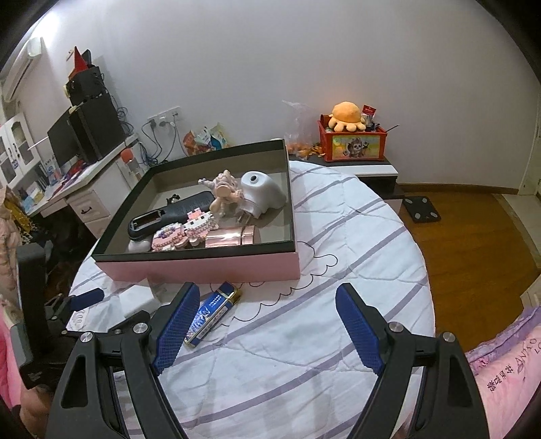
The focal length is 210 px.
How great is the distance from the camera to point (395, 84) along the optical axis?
780mm

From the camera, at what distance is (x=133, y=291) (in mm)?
212

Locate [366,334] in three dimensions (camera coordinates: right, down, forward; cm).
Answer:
(4.2, 4.3, 7.3)

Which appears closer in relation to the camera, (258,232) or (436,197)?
(258,232)

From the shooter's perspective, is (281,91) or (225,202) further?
(281,91)

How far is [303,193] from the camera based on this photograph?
1.009 feet

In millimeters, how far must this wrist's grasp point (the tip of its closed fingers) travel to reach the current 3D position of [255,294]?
88

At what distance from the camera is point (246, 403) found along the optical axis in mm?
132

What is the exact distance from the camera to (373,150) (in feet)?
2.912

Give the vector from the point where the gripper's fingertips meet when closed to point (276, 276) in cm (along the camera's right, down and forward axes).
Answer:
(0.9, 1.0, 8.3)

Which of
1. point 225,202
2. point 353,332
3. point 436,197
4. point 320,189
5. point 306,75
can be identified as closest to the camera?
point 353,332

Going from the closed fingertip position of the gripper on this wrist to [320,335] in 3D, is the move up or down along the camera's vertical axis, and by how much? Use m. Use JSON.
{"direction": "down", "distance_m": 0.057}

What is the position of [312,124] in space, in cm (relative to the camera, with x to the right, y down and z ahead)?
(25.3, -59.4, 103.5)

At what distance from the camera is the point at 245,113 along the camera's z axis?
1.014 meters

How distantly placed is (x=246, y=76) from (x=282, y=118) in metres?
0.313

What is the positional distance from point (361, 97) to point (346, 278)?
112.4cm

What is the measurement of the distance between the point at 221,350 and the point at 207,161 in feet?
1.045

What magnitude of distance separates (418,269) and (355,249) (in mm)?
81

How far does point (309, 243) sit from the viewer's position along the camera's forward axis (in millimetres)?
243

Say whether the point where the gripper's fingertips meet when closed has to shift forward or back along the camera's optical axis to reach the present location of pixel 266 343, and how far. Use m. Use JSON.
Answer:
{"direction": "forward", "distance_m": 0.041}

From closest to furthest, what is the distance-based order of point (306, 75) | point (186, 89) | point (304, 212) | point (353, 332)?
point (353, 332) → point (304, 212) → point (306, 75) → point (186, 89)

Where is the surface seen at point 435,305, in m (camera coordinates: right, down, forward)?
(0.836, 0.367, 0.730)

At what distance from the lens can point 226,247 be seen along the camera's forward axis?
0.186 meters

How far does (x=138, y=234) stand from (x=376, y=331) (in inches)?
11.92

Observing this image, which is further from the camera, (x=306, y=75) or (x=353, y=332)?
(x=306, y=75)

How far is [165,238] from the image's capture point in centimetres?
25.1

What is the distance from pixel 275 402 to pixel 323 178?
1.024 ft
